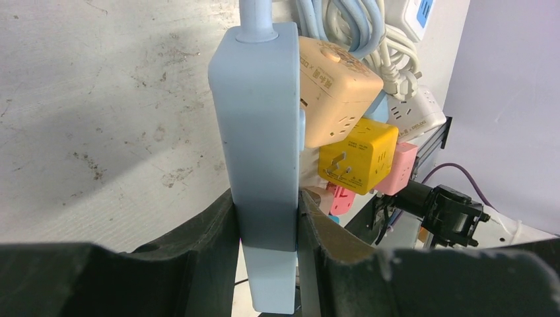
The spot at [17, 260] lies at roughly 3.3 centimetres from the camera.
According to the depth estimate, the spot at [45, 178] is 13.4 centimetres from the camera.
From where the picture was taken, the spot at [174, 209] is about 19.5 centimetres away.
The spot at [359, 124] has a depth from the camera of 29.7 centimetres.
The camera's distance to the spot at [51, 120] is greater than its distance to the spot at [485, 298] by 9.8 centimetres.
